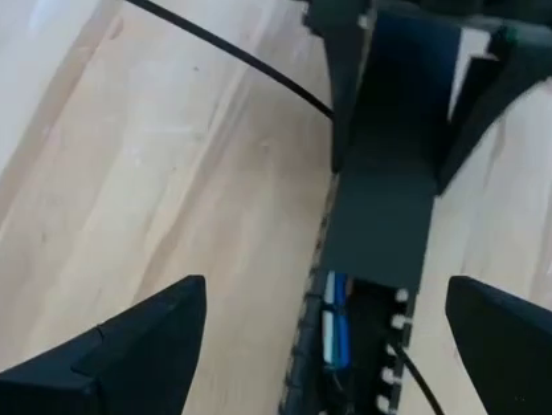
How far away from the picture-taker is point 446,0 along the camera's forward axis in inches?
7.07

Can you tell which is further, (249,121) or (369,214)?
(249,121)

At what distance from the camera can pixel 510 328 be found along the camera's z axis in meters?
0.078

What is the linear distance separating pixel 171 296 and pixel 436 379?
20.7 centimetres

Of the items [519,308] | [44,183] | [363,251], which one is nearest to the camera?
[519,308]

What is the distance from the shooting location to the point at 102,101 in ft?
0.874

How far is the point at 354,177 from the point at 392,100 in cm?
4.7

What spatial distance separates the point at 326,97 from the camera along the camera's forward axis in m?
0.284

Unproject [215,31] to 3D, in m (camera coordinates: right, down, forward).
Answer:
(-0.040, -0.117, 0.288)

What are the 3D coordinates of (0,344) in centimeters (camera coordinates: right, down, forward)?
(-14.5, 7.2, 22.2)

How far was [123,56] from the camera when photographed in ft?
0.907

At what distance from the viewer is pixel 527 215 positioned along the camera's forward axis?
0.274m

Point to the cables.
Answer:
(334,333)

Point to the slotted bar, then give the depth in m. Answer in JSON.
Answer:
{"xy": [358, 375], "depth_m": 0.212}

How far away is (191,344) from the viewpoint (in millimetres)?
93

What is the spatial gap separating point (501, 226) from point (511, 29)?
12.8 centimetres

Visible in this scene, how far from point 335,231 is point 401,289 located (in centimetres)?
4.3

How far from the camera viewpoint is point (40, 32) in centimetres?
27.8

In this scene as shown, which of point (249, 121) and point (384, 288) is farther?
point (249, 121)
